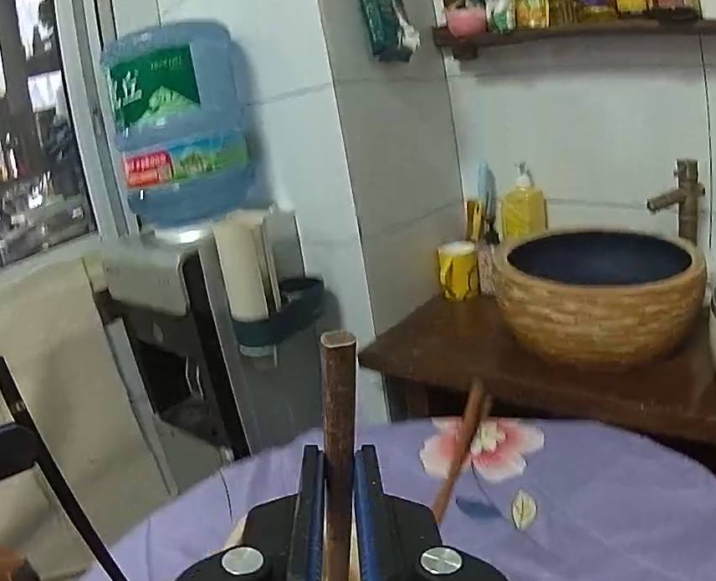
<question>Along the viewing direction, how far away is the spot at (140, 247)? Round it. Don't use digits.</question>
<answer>Ninety-five centimetres.</answer>
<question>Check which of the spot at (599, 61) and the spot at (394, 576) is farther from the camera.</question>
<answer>The spot at (599, 61).</answer>
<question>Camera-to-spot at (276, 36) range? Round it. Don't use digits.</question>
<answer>Eighty-eight centimetres.</answer>
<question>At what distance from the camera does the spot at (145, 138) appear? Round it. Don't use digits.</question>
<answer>Eighty-four centimetres.</answer>
